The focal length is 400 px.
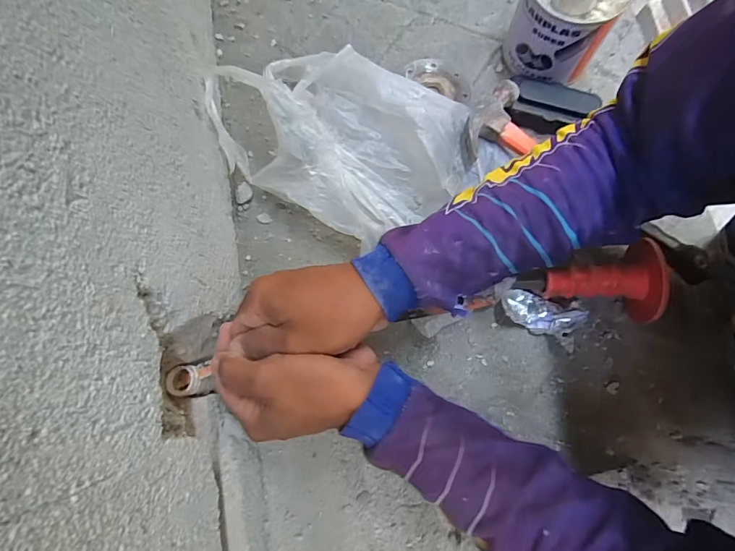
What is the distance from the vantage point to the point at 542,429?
379 millimetres

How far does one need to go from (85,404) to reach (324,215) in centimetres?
25.6

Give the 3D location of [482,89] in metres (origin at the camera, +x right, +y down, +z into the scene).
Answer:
(0.131, -0.211, 0.455)

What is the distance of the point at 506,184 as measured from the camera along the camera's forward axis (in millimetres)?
299

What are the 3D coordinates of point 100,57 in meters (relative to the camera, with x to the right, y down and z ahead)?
(-0.139, -0.113, 0.209)

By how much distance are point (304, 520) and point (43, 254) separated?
12.66 inches

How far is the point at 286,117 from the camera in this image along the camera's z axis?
348 millimetres

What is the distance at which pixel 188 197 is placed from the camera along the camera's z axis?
29.9cm

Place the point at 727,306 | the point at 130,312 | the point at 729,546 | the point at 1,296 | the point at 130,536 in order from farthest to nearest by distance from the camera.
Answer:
the point at 727,306
the point at 729,546
the point at 130,312
the point at 130,536
the point at 1,296

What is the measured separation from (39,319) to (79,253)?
0.037 meters

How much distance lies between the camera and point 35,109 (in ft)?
0.512

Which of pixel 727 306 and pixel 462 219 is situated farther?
pixel 727 306

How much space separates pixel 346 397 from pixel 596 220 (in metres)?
0.223

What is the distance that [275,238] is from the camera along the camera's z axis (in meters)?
0.424

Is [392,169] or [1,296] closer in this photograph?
[1,296]

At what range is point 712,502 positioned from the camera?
365mm

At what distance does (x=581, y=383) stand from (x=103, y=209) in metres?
0.407

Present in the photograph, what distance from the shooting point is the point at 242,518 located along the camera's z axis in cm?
29.7

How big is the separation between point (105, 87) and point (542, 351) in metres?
0.398

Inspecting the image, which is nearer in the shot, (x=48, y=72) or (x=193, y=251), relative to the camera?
(x=48, y=72)

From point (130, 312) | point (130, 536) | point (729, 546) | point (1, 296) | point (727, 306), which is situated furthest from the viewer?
point (727, 306)

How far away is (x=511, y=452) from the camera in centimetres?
27.4

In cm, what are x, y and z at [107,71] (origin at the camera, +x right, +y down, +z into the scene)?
(-13.8, -10.9, 21.3)
